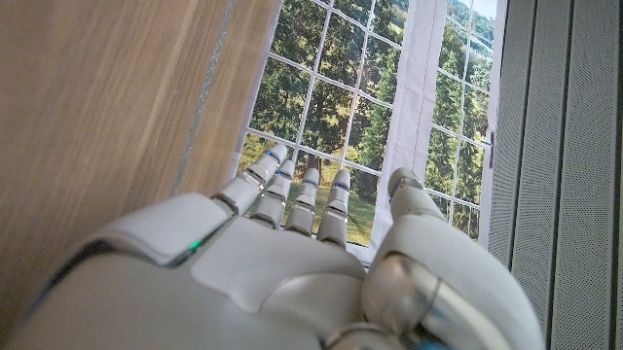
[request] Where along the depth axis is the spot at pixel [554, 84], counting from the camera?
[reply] About 126.8 cm from the camera.
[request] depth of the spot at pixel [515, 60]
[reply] Its depth is about 146.1 cm.
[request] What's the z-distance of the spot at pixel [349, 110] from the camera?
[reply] Somewhere near 61.8 cm.
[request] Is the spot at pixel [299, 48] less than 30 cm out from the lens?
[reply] Nope
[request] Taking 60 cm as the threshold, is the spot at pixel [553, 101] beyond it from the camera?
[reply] Yep
